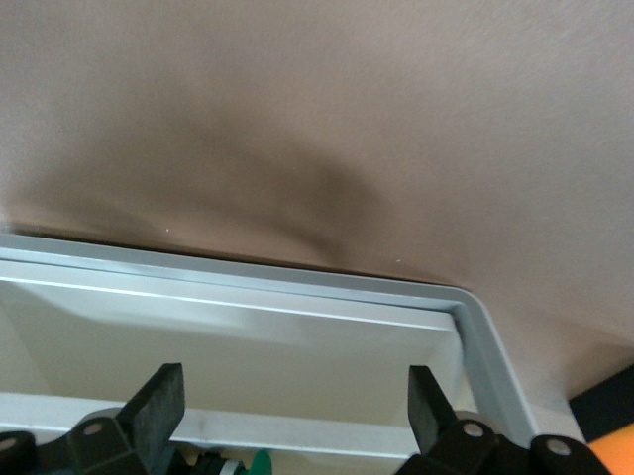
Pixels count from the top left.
Q1. Based on the wrist camera, what up or down move of the end effector aligns it with the drawer at column 296, row 327 in centimetres?
A1. up: 1.1 centimeters

Q2. What's the approach distance from the fingertips to the drawer at column 296, row 327 in centimetres?
A2. 4.9 centimeters

